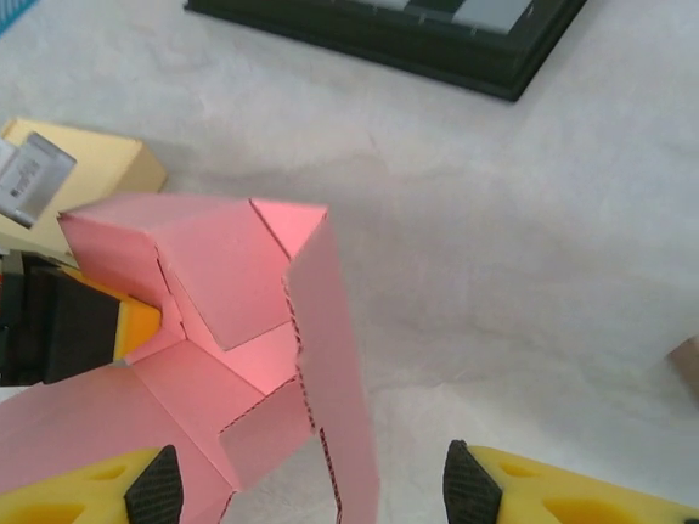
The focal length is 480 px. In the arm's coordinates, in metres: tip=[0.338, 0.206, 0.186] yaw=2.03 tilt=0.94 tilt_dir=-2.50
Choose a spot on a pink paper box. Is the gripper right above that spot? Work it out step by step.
Pink paper box: at (246, 372)
Where the gripper would land: (394, 506)
Error right in the image ≈ -0.071 m
Error up in the image ≈ 0.066 m
Image right, in the arm's axes = (cos(yaw), sin(yaw)) = (cos(2.03), sin(2.03)) = (-0.443, 0.896)
Image up, in the arm's axes = (-sin(yaw), cos(yaw)) = (-0.896, -0.443)
Move = error right × image right + error up × image up = -0.071 × (-0.443, 0.896) + 0.066 × (-0.896, -0.443) = (-0.028, -0.093) m
New position = tip + move = (0.338, 0.206) + (-0.028, -0.093) = (0.310, 0.113) m
Distance to move = √((-0.028)² + (-0.093)²) = 0.097 m
Lined up (within 0.02 m)? 0.097 ≥ 0.02, so no
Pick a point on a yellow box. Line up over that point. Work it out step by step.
Yellow box: at (113, 163)
Where the gripper would land: (394, 506)
Error right in the image ≈ -0.184 m
Error up in the image ≈ 0.235 m
Image right, in the arm's axes = (cos(yaw), sin(yaw)) = (cos(2.03), sin(2.03)) = (-0.443, 0.896)
Image up, in the arm's axes = (-sin(yaw), cos(yaw)) = (-0.896, -0.443)
Move = error right × image right + error up × image up = -0.184 × (-0.443, 0.896) + 0.235 × (-0.896, -0.443) = (-0.129, -0.269) m
New position = tip + move = (0.338, 0.206) + (-0.129, -0.269) = (0.209, -0.063) m
Distance to move = √((-0.129)² + (-0.269)²) = 0.298 m
Lined up before moving (within 0.02 m)? 0.298 ≥ 0.02, so no
